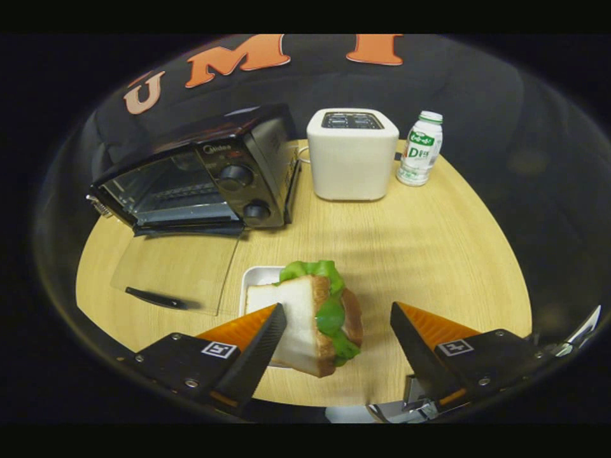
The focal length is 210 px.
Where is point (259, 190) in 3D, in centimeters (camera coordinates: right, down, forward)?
(-5.3, -4.9, 22.8)

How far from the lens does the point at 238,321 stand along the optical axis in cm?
11.5

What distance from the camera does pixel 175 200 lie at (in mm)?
356

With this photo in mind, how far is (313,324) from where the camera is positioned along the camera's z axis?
0.388 ft

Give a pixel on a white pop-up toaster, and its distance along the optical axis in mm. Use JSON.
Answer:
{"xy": [351, 156], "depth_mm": 261}

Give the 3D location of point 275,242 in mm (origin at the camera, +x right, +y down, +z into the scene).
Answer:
(-43, 21, 299)

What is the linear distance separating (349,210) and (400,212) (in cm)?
8.4

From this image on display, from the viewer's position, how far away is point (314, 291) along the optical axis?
0.130 metres

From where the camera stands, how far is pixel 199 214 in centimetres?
32.1

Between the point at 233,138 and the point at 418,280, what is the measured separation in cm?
27.8

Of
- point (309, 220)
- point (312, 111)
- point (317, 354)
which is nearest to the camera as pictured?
point (317, 354)

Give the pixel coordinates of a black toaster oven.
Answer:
(200, 174)

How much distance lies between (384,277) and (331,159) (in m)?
0.193

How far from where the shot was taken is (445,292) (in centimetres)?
21.1

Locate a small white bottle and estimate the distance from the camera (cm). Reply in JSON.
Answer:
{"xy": [420, 150], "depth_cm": 29.8}

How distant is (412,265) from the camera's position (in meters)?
0.246

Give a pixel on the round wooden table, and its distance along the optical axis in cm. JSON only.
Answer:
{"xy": [435, 254], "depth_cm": 25.1}

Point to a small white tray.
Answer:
(256, 280)

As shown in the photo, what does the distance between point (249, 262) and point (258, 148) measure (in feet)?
0.563

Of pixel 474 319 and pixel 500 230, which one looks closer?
pixel 474 319

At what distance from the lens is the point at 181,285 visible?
0.893 feet

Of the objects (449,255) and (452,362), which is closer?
(452,362)
